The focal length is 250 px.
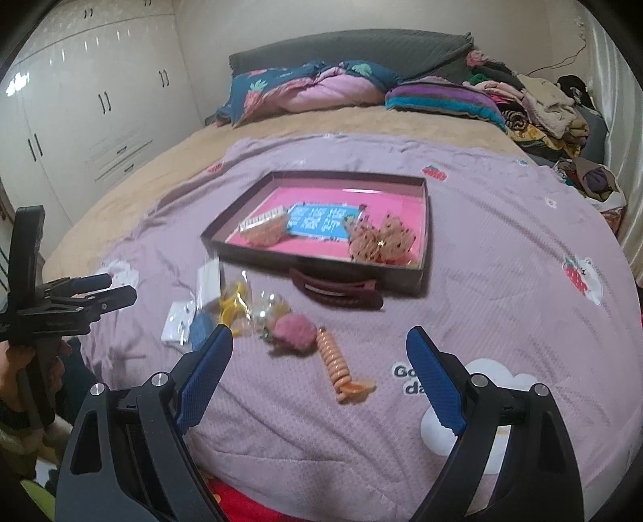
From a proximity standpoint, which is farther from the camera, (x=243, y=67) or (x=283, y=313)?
(x=243, y=67)

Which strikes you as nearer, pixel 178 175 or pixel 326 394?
pixel 326 394

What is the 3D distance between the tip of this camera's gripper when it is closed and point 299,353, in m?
0.114

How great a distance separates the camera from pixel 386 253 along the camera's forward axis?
10.57 inches

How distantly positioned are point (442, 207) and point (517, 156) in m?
0.485

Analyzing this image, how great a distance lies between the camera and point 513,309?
20.8 cm

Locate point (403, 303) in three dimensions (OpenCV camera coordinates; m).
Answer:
(0.089, 0.042, 0.248)

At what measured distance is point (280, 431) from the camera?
0.579 ft

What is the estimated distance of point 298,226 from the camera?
371mm

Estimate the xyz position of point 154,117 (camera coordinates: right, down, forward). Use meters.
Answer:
(-1.693, -1.499, 1.770)

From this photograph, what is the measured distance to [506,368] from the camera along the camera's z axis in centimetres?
16.9

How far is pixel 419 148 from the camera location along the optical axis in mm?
557

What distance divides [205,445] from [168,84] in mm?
3055

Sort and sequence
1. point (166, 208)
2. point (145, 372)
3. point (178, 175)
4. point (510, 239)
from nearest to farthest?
point (145, 372), point (510, 239), point (166, 208), point (178, 175)

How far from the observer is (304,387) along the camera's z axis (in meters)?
0.202

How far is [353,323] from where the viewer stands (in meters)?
0.243

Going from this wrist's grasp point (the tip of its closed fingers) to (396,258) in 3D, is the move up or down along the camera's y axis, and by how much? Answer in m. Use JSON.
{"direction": "up", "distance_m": 0.043}

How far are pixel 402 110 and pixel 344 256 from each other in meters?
1.072

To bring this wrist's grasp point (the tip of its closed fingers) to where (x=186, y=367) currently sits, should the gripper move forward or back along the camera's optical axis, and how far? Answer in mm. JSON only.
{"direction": "back", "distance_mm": 53}

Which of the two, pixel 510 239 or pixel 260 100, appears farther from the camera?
pixel 260 100

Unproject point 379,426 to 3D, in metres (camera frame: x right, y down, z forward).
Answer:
(0.050, 0.134, 0.167)

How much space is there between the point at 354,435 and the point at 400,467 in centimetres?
5.1

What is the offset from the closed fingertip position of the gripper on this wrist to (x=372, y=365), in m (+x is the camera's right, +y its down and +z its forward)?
(0.047, 0.056, 0.079)

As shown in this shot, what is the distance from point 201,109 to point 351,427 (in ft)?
10.542

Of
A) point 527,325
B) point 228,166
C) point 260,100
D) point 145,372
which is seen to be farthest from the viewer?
point 260,100

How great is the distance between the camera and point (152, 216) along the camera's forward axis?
0.474m

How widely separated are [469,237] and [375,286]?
17.3 cm
